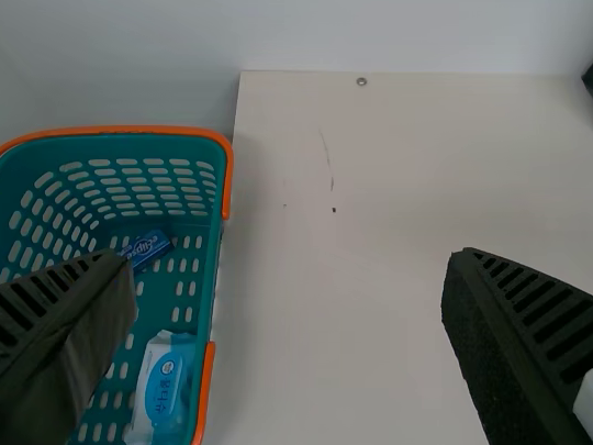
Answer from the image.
Q: I need to know which of the point at <337, 330> and the point at <308, 17> is farther from the camera. Reply in plain English.
A: The point at <308, 17> sits farther back.
Q: Given the point at <11, 177> and the point at <46, 300>, return the one closer to the camera. Reply in plain English.
A: The point at <46, 300>, it seems.
Q: Camera-to-point at <417, 341> range? A rough figure will do. Reply in plain English.
A: I'd say 432 mm.
Q: Give me the range from the camera to the point at <529, 168>. A rough figure will do. Reply in plain English.
A: Approximately 524 mm.
Q: I'd like the distance from the camera to the point at <158, 360>. A rough figure will do. Reply in plain English.
A: I'd say 521 mm.
